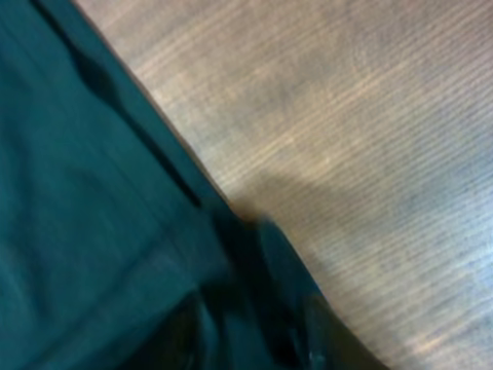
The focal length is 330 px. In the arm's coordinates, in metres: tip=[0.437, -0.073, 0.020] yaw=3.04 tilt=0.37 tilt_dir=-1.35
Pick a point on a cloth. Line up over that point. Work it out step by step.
Cloth: at (104, 271)
Going straight down, the gripper lands at: (266, 274)
Gap right in the image ≈ -0.066 m
Gap up in the image ≈ -0.004 m
Image right, in the arm's axes = (cos(yaw), sin(yaw)) = (cos(3.04), sin(3.04)) = (-0.995, 0.101)
Image up, in the arm's axes = (-sin(yaw), cos(yaw)) = (-0.101, -0.995)
Move = gap right · image right + gap up · image up = -0.066 · (-0.995, 0.101) + (-0.004) · (-0.101, -0.995) = (0.066, -0.003) m
Target = tip + move = (0.437, -0.073) + (0.066, -0.003) = (0.503, -0.076) m
Distance to move = √(0.066² + (-0.003)²) = 0.066 m
Lined up already (within 0.02 m)? 0.066 ≥ 0.02, so no
